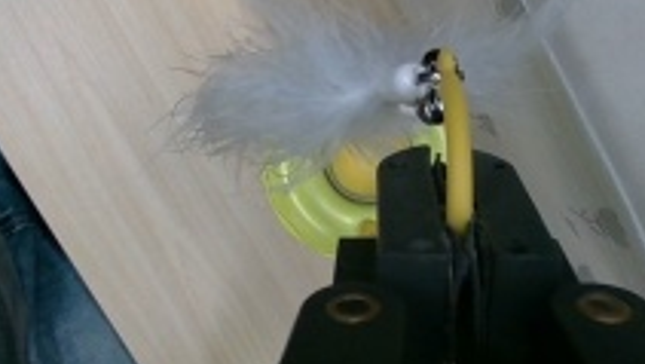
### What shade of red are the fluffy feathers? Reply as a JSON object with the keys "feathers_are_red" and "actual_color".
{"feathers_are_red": false, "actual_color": "pale grey-white"}

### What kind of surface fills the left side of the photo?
A light wood-look surface

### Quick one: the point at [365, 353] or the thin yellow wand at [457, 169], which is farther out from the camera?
thin yellow wand at [457, 169]

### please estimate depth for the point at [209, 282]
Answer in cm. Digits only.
44.7

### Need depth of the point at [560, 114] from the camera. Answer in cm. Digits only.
25.1

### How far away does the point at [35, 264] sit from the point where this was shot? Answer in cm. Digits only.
49.2

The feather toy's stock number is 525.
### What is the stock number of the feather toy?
525

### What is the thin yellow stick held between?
The black gripper jaws

